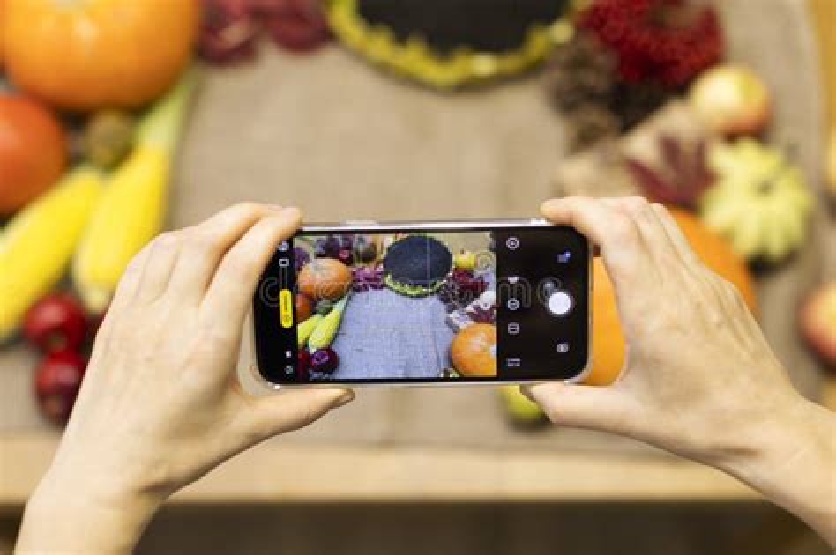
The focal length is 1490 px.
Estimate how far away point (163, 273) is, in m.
0.689
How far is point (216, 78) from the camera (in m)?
1.053
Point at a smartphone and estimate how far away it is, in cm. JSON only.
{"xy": [424, 305], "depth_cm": 74.2}
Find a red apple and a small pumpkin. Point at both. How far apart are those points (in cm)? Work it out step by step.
Red apple: at (732, 101), depth ≈ 101.2 cm
Small pumpkin: at (757, 201), depth ≈ 98.1 cm
Offset across the image ≈ 7.1 cm
Depth offset = 101.2 - 98.1 = 3.1 cm
Total distance = √(offset across the image² + depth offset²) = √(7.1² + 3.1²) = 7.7 cm
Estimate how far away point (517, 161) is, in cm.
103.3
